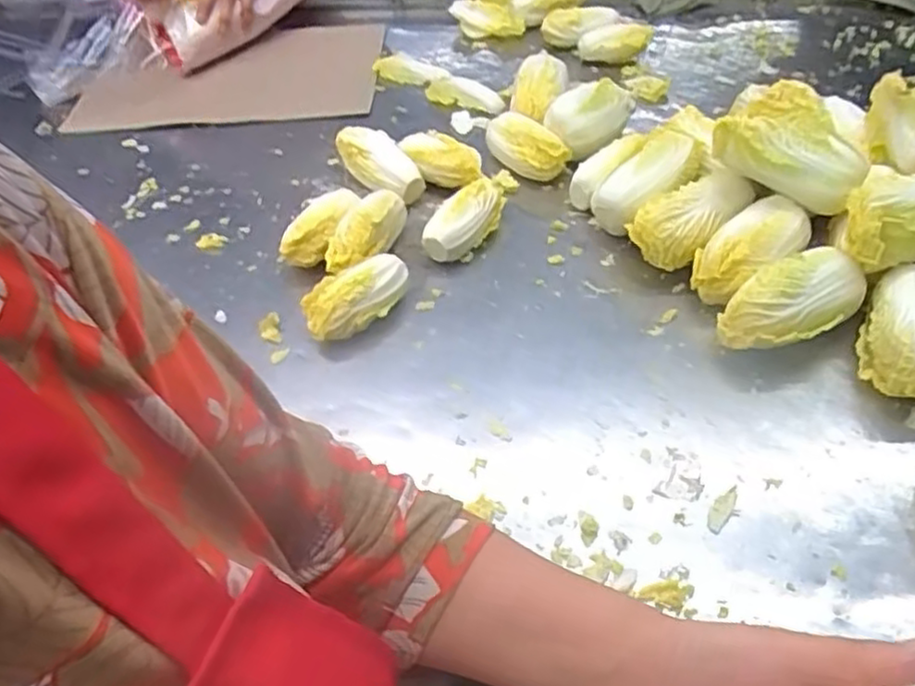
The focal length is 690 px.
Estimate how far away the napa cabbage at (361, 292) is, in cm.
67.6
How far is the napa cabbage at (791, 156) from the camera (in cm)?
69.6
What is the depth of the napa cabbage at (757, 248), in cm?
68.7
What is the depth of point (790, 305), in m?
0.606
